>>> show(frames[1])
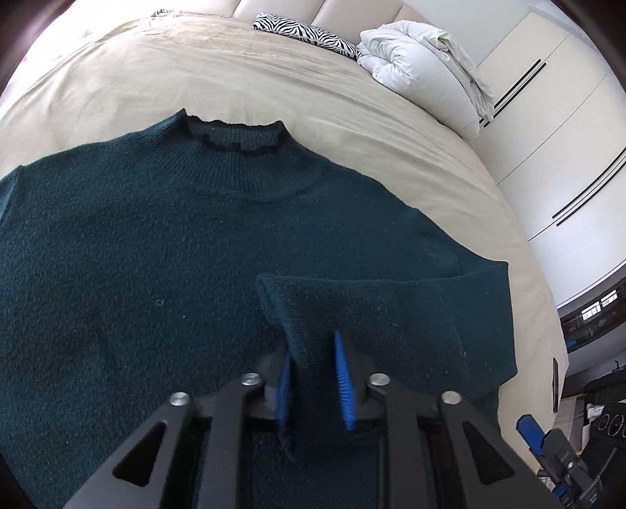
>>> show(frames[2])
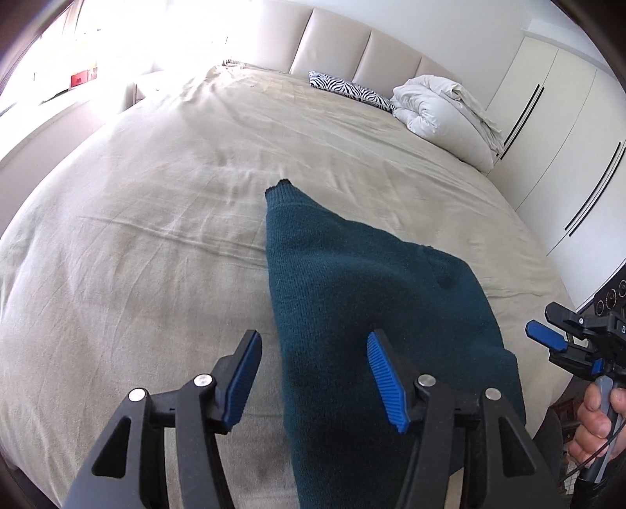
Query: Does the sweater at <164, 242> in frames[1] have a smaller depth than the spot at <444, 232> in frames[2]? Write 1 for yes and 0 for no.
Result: 1
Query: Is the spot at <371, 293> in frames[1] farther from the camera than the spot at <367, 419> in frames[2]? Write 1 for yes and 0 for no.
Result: 1
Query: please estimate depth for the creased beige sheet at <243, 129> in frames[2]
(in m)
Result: 0.389 meters
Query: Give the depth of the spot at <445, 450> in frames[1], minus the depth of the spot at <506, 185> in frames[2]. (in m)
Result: -1.471 meters
